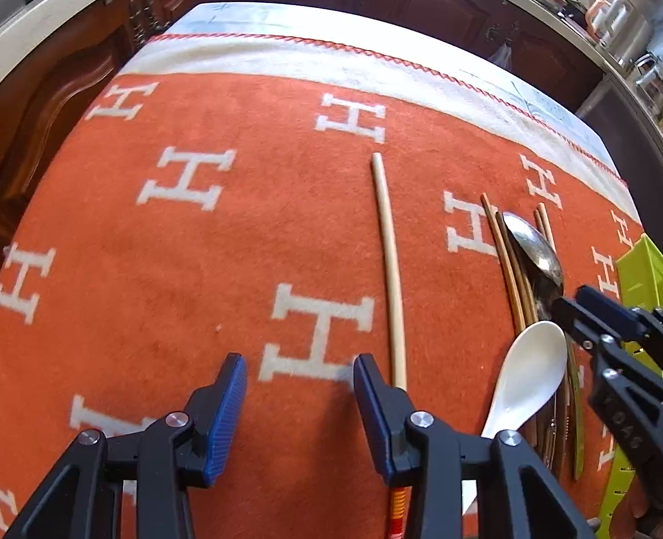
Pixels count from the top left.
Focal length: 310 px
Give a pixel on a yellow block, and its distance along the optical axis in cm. Yellow block not found.
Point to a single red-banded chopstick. (x=392, y=283)
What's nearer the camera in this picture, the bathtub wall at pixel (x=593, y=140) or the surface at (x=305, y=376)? Not in view.
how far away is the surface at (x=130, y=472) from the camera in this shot 5.7 cm.
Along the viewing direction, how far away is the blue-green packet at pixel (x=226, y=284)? Blue-green packet not found.
